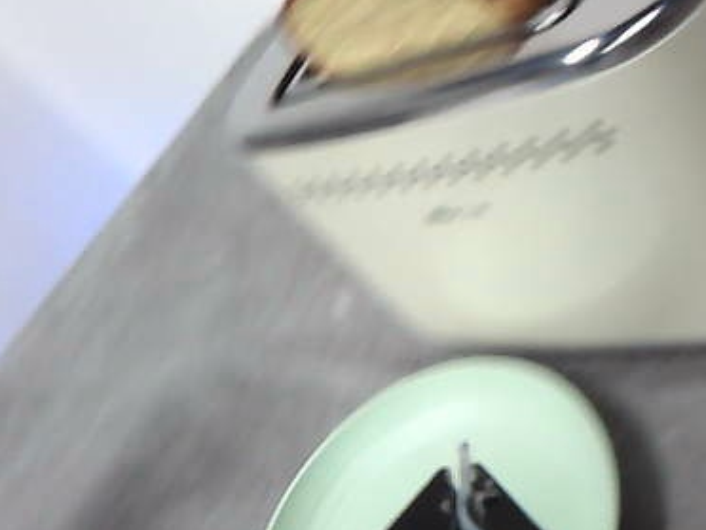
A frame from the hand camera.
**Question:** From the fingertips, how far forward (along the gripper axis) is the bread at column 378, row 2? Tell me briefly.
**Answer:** About 235 mm, forward only.

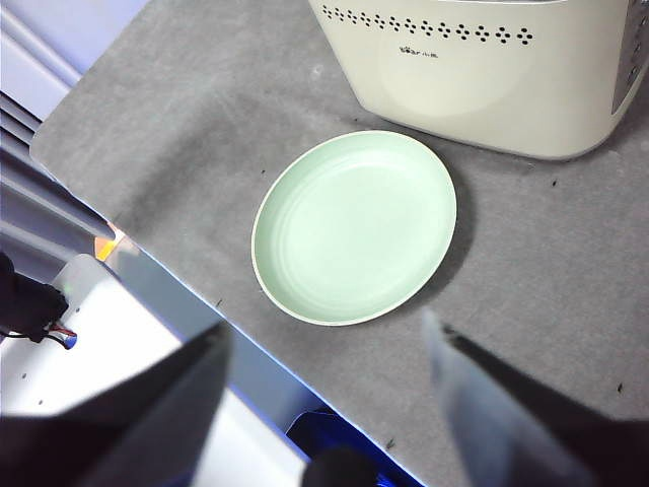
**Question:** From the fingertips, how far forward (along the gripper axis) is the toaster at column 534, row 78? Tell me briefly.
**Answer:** About 208 mm, forward only.

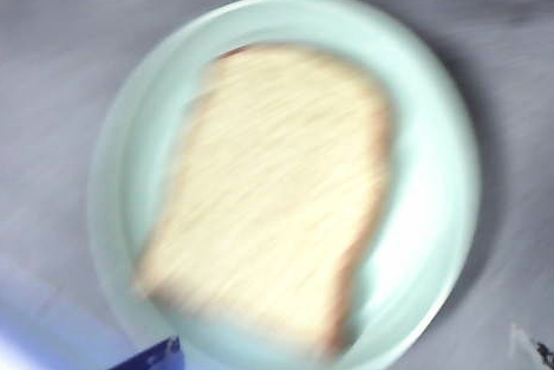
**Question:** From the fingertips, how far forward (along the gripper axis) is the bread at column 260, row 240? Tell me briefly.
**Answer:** About 136 mm, forward only.

